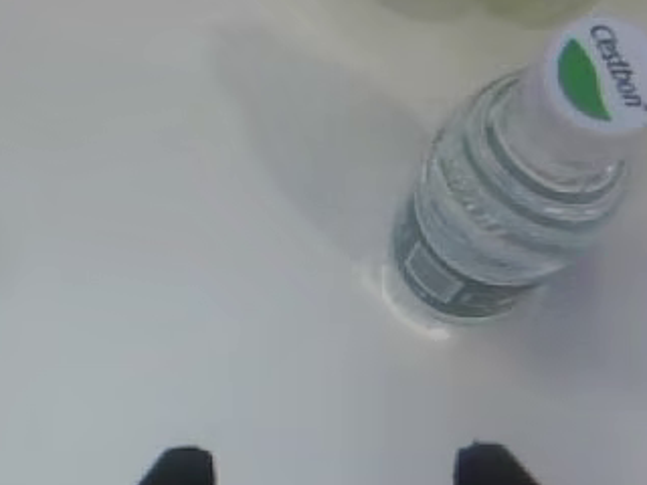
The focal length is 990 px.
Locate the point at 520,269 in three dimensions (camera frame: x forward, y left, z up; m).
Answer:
(0.308, -0.061, -0.008)

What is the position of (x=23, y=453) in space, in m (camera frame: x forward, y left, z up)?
(0.372, 0.112, -0.079)

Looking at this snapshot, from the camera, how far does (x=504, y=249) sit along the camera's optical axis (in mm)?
295

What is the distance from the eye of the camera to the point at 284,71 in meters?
0.423

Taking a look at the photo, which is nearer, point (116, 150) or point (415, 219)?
point (415, 219)

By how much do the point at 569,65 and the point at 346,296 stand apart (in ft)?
0.597

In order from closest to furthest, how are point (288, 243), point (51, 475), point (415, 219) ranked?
1. point (415, 219)
2. point (51, 475)
3. point (288, 243)

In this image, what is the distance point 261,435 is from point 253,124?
12.9cm

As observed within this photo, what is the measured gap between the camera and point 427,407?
1.278ft

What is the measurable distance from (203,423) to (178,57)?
154 millimetres

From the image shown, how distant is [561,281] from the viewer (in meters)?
0.408

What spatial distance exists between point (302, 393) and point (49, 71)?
0.556ft

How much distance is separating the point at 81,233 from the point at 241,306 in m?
0.070

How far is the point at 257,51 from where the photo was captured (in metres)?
0.425

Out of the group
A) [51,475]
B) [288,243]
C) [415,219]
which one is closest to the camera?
[415,219]

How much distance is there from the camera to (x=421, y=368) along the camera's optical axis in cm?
39.3

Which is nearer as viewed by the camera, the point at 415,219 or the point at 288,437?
the point at 415,219

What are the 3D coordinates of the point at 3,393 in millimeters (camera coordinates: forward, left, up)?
(377, 122, -57)

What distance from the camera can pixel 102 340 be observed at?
1.266ft

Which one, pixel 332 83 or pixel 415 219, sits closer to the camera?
pixel 415 219

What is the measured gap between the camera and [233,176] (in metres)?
0.409

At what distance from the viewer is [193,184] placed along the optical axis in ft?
1.333

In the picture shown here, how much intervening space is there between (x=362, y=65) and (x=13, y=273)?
16.8 cm
